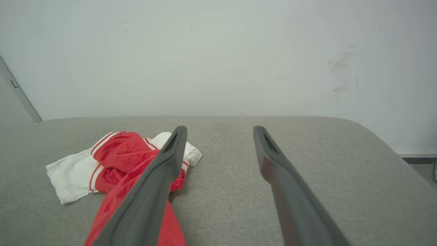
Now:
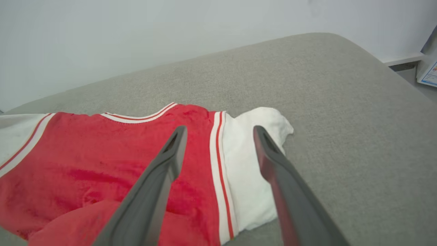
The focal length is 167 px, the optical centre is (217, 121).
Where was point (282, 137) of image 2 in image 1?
hidden
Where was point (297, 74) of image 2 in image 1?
[326, 156]
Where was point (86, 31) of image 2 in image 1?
[145, 73]
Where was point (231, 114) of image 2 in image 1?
hidden
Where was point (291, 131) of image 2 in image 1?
hidden
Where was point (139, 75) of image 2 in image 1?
[182, 120]
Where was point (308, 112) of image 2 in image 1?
[338, 195]
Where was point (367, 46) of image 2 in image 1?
[384, 136]
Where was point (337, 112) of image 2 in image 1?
[364, 201]
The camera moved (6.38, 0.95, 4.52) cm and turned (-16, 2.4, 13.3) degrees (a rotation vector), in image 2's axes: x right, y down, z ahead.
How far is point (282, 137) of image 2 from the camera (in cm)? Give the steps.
Same point in image 1: hidden, so can't triangulate
Depth by eye ≈ 20.9 cm
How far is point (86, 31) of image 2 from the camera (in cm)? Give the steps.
Same point in image 1: (145, 73)
Lens distortion: too large to triangulate
Depth by eye ≈ 52.5 cm
